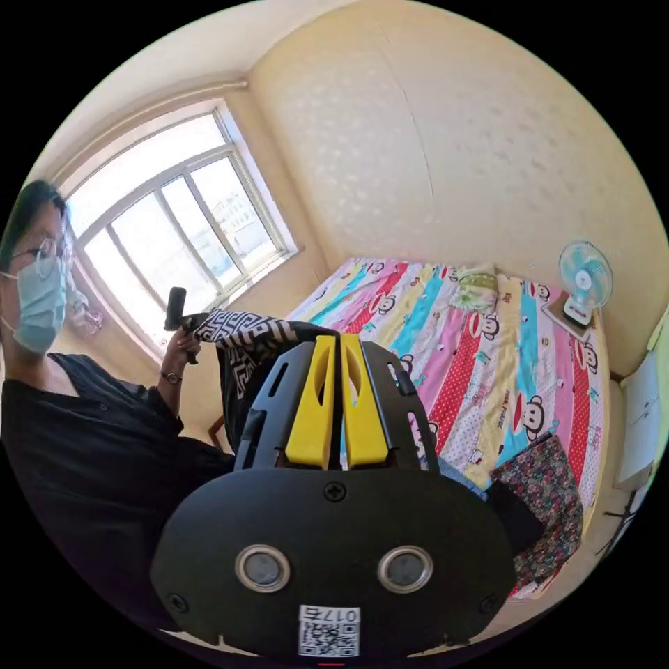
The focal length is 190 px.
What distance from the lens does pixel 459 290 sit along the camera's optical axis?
1007 millimetres

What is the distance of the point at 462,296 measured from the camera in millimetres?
970

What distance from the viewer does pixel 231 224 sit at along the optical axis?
144.8cm

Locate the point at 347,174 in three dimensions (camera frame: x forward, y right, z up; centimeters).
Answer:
(114.7, 9.6, 125.1)

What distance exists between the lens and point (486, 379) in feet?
2.138

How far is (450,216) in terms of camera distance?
950 millimetres

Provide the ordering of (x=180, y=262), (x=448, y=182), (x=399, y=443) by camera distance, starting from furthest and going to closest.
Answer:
(x=180, y=262) > (x=448, y=182) > (x=399, y=443)

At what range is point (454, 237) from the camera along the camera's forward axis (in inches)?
40.70

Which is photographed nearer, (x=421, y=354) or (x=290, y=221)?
(x=421, y=354)

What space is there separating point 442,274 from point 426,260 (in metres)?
0.212

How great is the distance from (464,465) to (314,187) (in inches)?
82.46

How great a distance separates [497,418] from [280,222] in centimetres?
211.7

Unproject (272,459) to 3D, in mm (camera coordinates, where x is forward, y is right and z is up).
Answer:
(57, -21, -40)

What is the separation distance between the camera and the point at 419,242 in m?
1.243

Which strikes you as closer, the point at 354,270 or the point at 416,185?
the point at 416,185

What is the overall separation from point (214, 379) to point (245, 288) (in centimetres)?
89.6

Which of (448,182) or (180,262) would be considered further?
(180,262)

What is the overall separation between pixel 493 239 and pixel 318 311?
1.281 meters

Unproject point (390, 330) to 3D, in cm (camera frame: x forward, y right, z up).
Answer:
(103.0, 30.3, 6.0)

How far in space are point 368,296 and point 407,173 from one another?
87.6 cm

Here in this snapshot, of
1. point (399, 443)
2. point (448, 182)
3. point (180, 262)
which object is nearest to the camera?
point (399, 443)

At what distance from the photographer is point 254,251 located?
1.728 metres

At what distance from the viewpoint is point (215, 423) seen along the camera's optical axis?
175.3 centimetres
